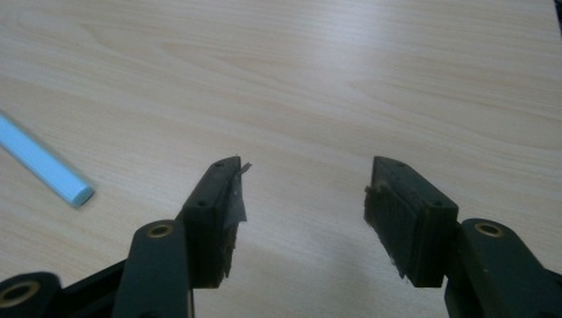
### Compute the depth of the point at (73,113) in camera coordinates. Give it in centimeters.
19.2

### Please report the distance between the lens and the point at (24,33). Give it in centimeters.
24.3

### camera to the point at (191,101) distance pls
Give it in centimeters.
19.0

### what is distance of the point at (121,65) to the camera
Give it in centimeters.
21.4

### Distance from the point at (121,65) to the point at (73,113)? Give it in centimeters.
4.9

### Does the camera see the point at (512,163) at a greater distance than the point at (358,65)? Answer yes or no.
No

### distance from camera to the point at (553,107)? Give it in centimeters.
16.8

